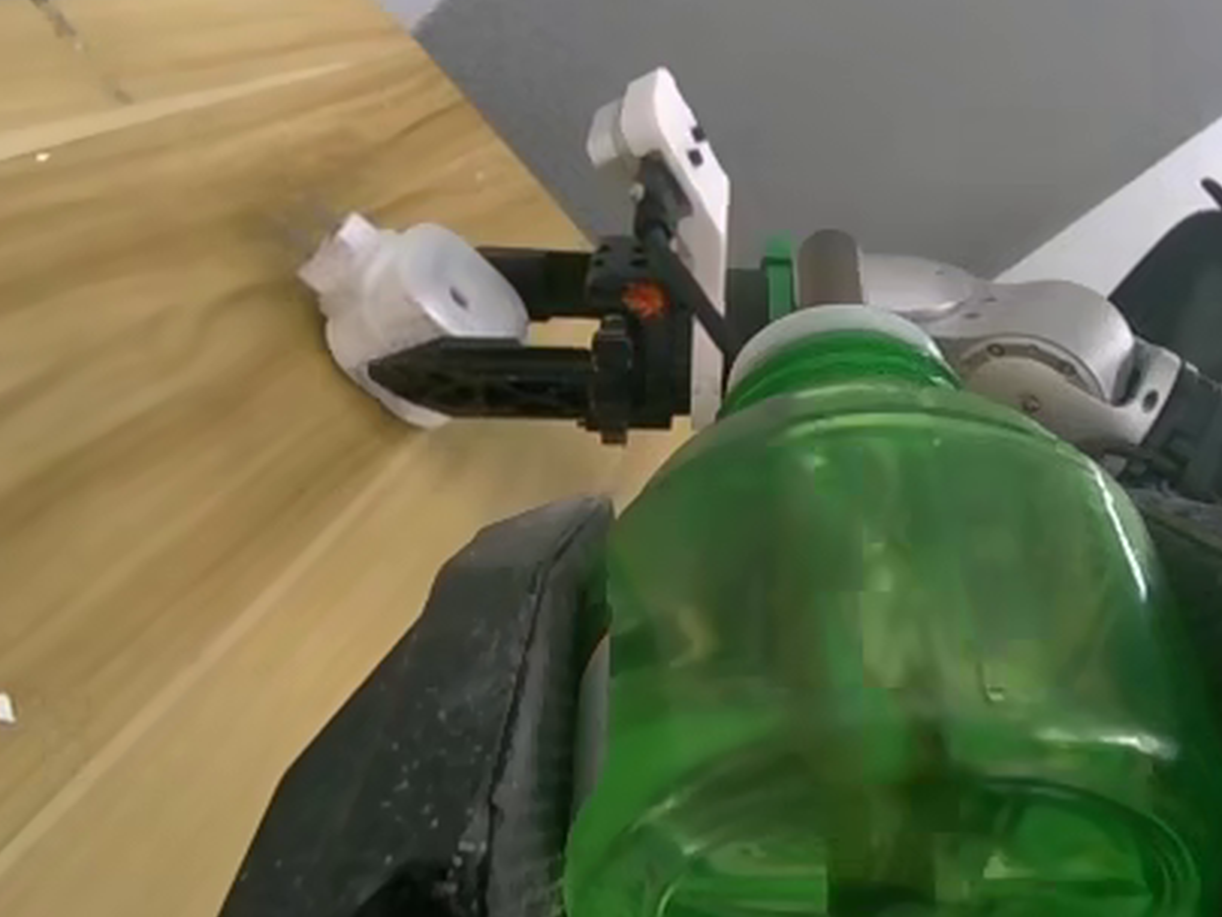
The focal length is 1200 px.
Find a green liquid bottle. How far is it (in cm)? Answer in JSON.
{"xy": [891, 659], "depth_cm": 6.6}
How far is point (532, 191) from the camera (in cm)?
59.9
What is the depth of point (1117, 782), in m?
0.066
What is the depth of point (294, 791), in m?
0.063
